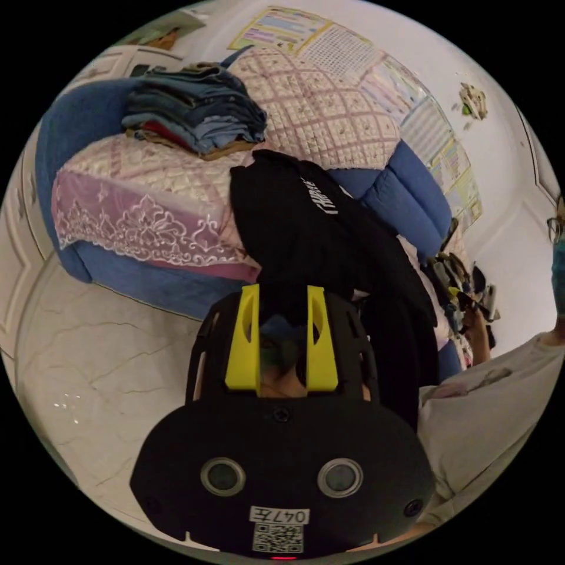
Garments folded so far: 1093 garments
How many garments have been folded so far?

1093 garments

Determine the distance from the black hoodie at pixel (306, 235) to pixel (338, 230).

0.212 m

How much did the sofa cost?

Can't tell from the photo.

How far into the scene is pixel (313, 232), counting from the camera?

I'd say 0.503 m.

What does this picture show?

A black gripper with yellow fingers is in front of a blue sofa with a quilted pink cover, a stack of folded clothes and a black garment with white lettering on it.

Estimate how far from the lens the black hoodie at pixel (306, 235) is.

The black hoodie at pixel (306, 235) sits about 0.473 m away.

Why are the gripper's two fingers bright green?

They aren't green; the gripper's two fingers are yellow.

